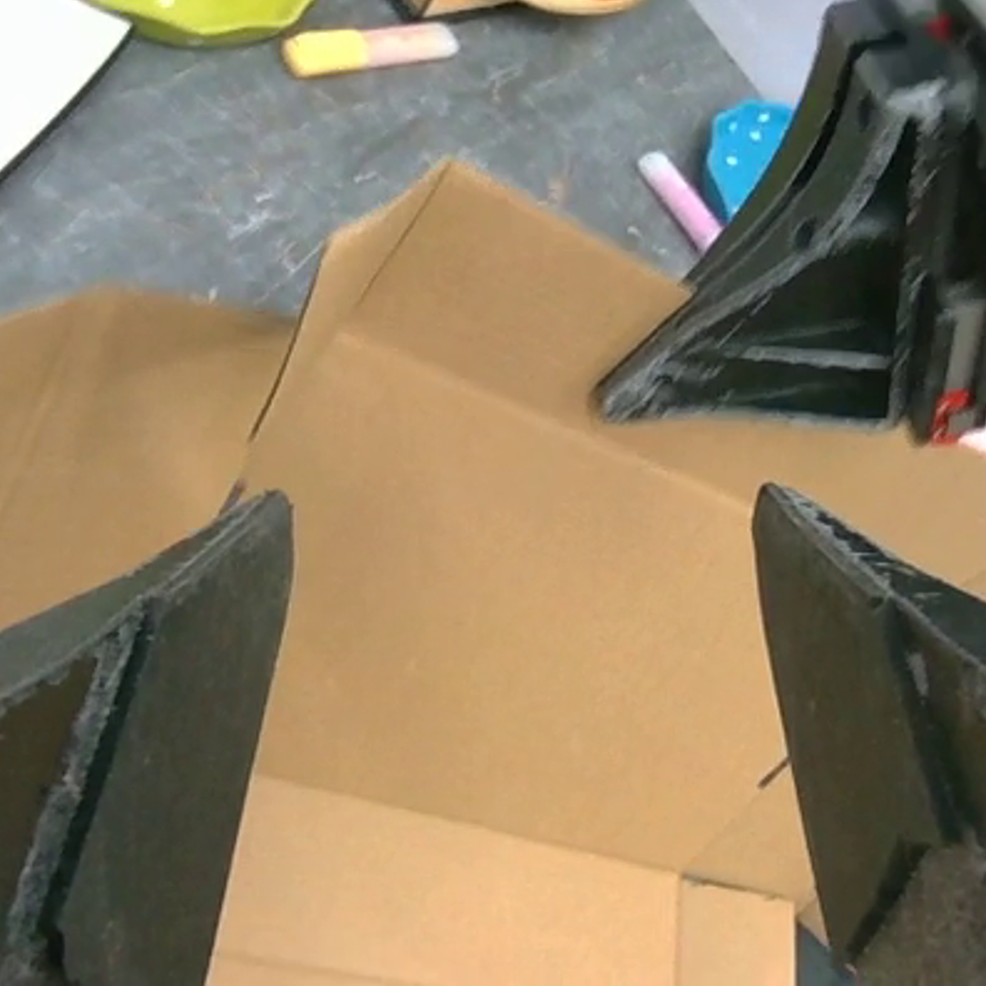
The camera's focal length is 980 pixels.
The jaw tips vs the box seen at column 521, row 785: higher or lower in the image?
higher
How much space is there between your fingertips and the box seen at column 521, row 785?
approx 0.272 m
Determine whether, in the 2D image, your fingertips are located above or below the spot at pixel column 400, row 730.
above
